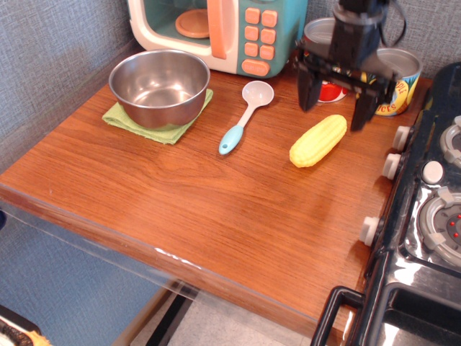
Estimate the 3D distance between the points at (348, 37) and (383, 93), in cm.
6.0
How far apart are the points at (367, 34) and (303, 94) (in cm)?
8.8
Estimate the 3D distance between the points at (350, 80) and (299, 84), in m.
0.050
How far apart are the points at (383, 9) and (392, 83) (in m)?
0.063
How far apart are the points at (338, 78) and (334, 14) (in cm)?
6.5
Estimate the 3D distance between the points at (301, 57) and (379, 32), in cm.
7.4
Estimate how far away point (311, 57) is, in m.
0.417
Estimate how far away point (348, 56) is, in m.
0.380
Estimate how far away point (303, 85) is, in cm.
42.6
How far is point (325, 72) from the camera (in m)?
0.413
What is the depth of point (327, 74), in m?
0.413
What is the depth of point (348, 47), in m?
0.375
